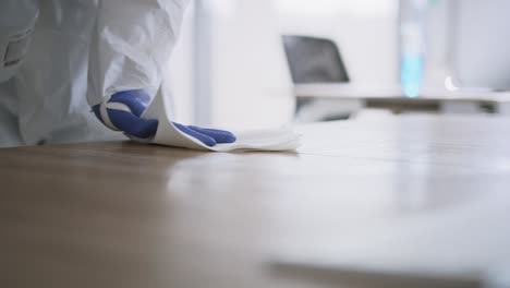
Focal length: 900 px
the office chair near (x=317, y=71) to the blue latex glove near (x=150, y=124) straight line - 3.68 meters.
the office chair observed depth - 4.89 meters.
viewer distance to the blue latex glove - 1.26 meters.
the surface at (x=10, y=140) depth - 1.60 meters.
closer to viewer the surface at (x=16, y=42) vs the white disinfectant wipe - The white disinfectant wipe.
